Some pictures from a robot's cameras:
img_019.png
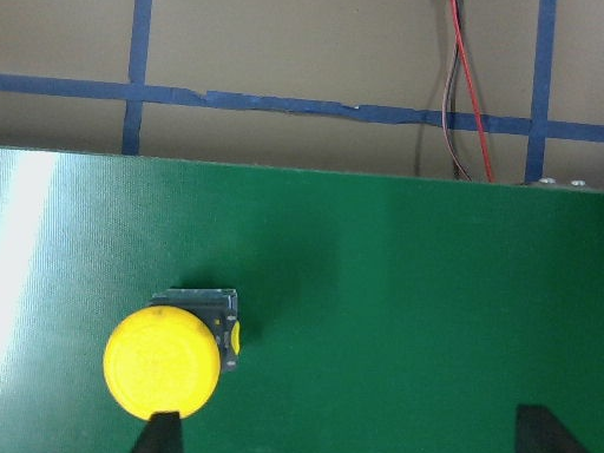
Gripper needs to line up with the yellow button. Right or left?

left

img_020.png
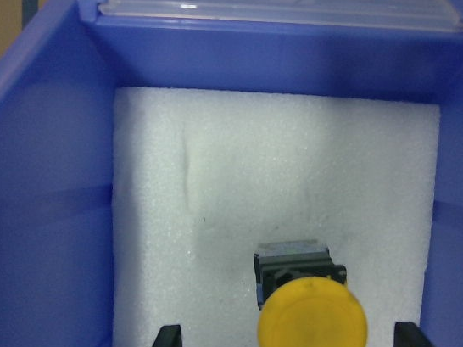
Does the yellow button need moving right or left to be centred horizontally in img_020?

left

